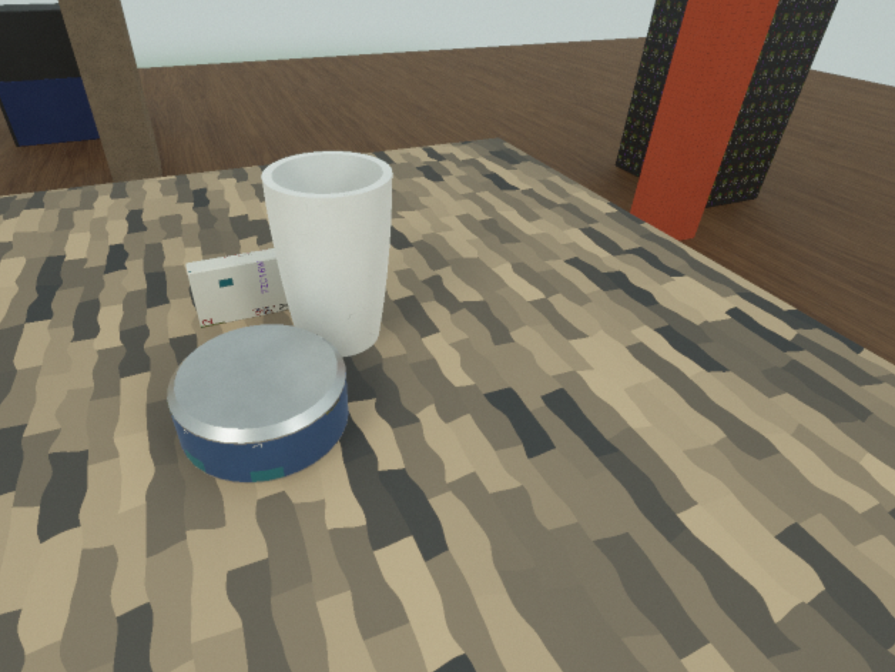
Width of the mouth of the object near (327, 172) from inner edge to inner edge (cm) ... 6
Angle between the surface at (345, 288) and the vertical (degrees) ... 5
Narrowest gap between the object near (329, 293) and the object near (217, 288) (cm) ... 1
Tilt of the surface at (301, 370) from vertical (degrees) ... 90
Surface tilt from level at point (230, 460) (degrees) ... 90
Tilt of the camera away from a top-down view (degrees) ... 53
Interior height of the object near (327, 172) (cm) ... 10
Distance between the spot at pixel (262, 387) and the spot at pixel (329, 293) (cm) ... 7
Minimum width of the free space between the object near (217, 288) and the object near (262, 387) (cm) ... 6
